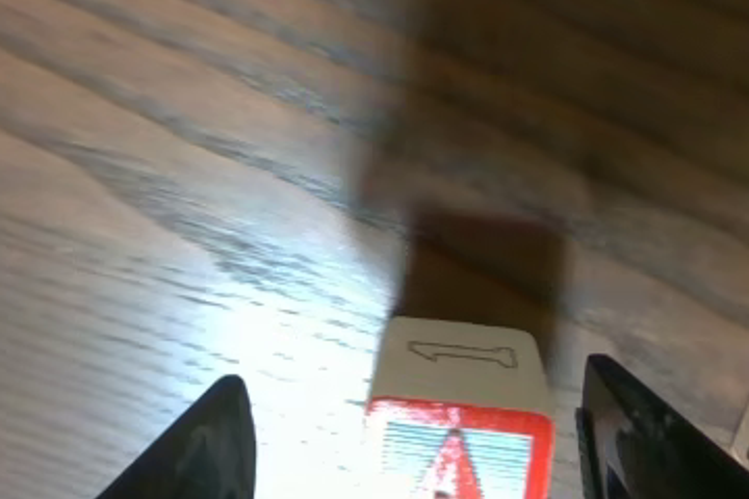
required fingertip move to reach the red block at (458,464) (centimeters) = right by 0.9, down by 1.3, forward by 0.5
